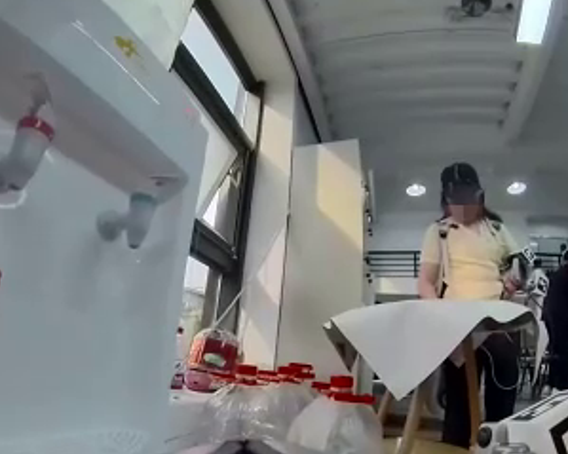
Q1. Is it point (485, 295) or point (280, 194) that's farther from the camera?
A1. point (280, 194)

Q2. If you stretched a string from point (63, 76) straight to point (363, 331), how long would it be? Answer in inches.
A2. 30.3 in

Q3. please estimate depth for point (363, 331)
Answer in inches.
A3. 28.5 in

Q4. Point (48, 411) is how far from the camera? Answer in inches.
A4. 5.8 in

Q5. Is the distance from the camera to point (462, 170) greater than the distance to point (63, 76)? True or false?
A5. true

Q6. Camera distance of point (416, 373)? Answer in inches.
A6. 23.2 in

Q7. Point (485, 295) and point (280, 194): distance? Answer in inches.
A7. 47.5 in

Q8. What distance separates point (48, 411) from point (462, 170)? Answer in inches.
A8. 60.5 in

